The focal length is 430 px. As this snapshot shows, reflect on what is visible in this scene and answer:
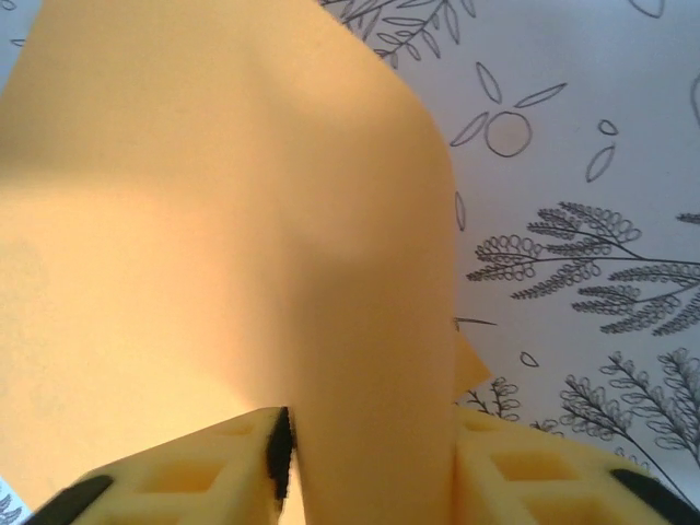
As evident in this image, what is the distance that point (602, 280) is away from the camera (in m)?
0.087

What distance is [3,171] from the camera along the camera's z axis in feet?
0.435

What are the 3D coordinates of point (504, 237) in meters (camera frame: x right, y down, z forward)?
(0.033, -0.005, 0.092)

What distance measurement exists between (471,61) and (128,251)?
4.05 inches

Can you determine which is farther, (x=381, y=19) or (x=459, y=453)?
(x=381, y=19)

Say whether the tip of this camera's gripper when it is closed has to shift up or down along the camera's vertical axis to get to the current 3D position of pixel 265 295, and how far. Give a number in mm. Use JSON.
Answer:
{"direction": "up", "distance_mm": 27}

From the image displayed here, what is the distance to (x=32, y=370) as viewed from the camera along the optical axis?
0.141 m

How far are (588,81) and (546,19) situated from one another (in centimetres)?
1.5

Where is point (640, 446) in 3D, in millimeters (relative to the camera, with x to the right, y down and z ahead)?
(61, 39, 89)

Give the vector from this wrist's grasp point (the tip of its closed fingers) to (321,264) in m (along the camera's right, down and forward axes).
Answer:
(-0.009, -0.035, 0.006)

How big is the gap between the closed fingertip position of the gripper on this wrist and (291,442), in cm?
1.9

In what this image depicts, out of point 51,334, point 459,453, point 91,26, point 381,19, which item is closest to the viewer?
point 459,453

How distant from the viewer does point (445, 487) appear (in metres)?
0.083

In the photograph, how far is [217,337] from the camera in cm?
11.6

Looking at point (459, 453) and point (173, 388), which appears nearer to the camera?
point (459, 453)

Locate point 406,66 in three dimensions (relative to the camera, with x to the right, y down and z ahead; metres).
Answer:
(0.012, -0.043, 0.093)

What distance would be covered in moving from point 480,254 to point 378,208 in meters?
0.024

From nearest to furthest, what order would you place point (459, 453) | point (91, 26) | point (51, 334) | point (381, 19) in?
point (459, 453), point (381, 19), point (91, 26), point (51, 334)

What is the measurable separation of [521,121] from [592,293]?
39 millimetres

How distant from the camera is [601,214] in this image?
0.086m

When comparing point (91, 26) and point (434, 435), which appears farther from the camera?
point (91, 26)

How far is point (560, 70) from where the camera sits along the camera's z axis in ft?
0.277

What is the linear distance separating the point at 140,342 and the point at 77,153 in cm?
5.8

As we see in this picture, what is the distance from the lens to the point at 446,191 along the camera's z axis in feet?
0.306

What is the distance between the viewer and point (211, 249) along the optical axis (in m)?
0.113

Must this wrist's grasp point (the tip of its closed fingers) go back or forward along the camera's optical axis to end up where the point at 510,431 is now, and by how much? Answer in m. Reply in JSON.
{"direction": "back", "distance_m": 0.018}

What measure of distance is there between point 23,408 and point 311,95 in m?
0.144
